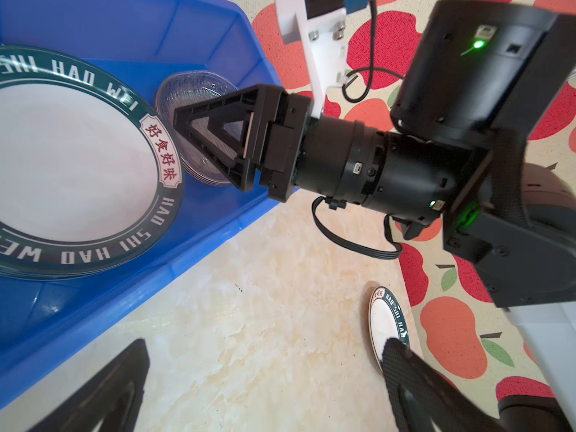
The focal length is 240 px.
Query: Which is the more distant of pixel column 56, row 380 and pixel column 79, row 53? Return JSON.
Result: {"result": "pixel column 79, row 53"}
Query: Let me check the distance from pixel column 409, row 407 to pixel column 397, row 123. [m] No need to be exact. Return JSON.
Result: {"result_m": 0.15}
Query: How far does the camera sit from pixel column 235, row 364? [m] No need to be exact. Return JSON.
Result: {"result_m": 0.28}
